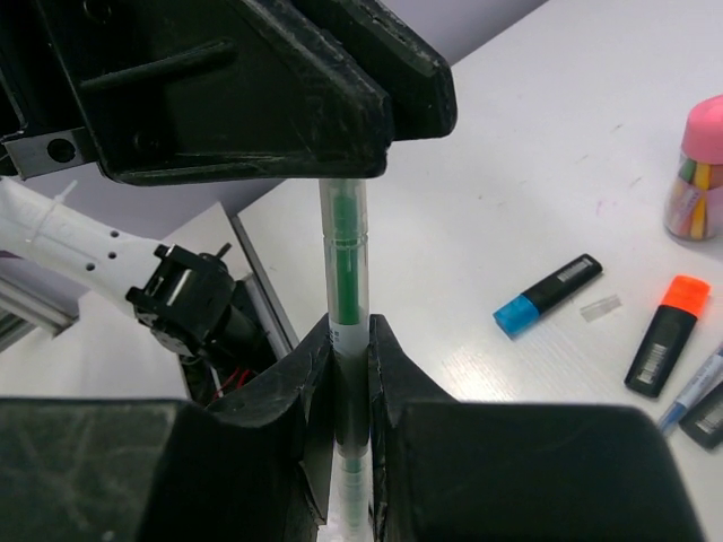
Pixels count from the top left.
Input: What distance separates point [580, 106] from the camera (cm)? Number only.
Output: 53.8
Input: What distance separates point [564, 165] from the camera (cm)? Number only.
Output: 49.2
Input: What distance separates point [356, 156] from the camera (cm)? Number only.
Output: 7.6
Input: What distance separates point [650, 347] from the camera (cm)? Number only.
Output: 33.7
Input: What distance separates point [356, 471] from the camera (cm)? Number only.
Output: 13.0
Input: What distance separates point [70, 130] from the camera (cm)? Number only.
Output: 11.2
